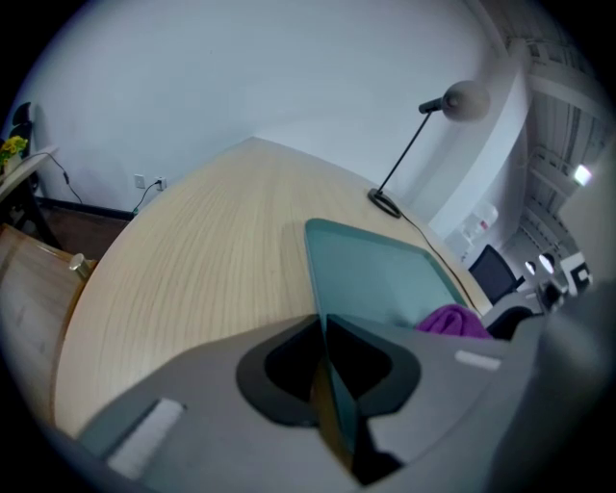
Question: does the tray at column 385, row 273 exceed 12 centimetres in distance from the camera
(A) Yes
(B) No
Answer: (A) Yes

Question: How far away from the viewer does the point at column 417, row 154 sit?
(A) 35 centimetres
(B) 141 centimetres
(C) 71 centimetres
Answer: (C) 71 centimetres

Question: How far off is the point at column 327, row 156 from whoever took this picture?
(A) 69 centimetres
(B) 42 centimetres
Answer: (A) 69 centimetres

Question: What's the depth of the point at column 442, row 297 in this frame?
(A) 19 centimetres
(B) 13 centimetres
Answer: (A) 19 centimetres

